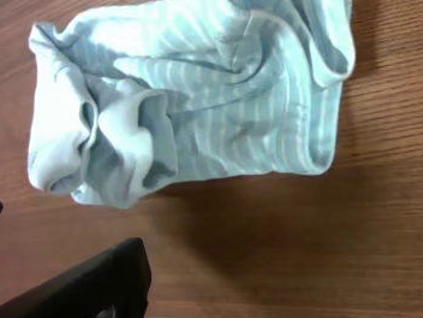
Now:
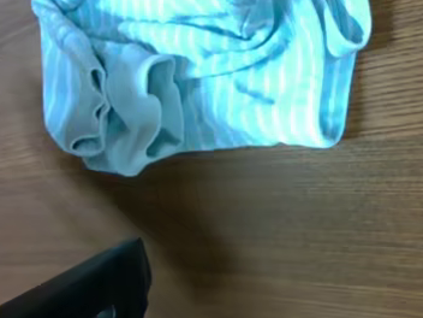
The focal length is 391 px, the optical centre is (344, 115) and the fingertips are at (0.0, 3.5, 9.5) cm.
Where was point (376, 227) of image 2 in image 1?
[370, 250]
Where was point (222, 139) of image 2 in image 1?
[216, 169]
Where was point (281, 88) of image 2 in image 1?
[271, 118]
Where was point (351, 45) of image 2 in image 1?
[336, 75]
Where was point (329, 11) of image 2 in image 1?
[314, 44]
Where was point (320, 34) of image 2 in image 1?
[306, 66]
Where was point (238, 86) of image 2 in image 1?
[230, 117]
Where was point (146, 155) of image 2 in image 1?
[141, 187]
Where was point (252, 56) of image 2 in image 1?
[242, 88]
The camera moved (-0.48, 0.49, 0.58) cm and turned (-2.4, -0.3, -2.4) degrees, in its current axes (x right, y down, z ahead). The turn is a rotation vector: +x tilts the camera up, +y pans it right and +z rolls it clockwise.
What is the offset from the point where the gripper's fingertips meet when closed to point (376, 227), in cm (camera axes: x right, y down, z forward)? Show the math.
Same point in image 1: (370, 250)
Lens distortion: small
Without the rotation = (370, 250) rotated by (2.4, 0.3, 2.4) degrees = (366, 233)
Disparity in x = 366 - 376 = -10 px
Pixels from centre = 366 - 344 = 22 px
Depth = (focal length * move right - pixels from centre * move ahead) / disparity = (391 * (-0.48) - 22 * 0.58) / (-10) = (-187.68 - 12.76) / (-10) = -200.44 / (-10) = 20.0 cm
Right of the camera = (x - centre x) * depth / focal length = (376 - 344) * 20.0 / 391 = 1.6 cm
Down from the camera = (y - centre y) * depth / focal length = (227 - 115) * 20.0 / 391 = 5.7 cm
Offset = (right, down, depth) - fingertips = (1.6, 5.7, 20.0) - (0.0, 3.5, 9.5) = (1.6, 2.2, 10.5) cm
If I closed now, would that point be between the fingertips? no
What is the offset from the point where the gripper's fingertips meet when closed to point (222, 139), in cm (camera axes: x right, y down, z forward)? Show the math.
Same point in image 1: (216, 169)
Lens distortion: small
Without the rotation = (216, 169) rotated by (2.4, 0.3, 2.4) degrees = (217, 147)
Disparity in y = 147 - 139 = 8 px, too small to triangulate
Estimated depth ≈ 21.8 cm
Right of the camera = (x - centre x) * depth / focal length = (222 - 344) * 21.8 / 391 = -6.8 cm
Down from the camera = (y - centre y) * depth / focal length = (139 - 115) * 21.8 / 391 = 1.3 cm
Offset = (right, down, depth) - fingertips = (-6.8, 1.3, 21.8) - (0.0, 3.5, 9.5) = (-6.8, -2.2, 12.3) cm
If I closed now, would that point be between the fingertips? no
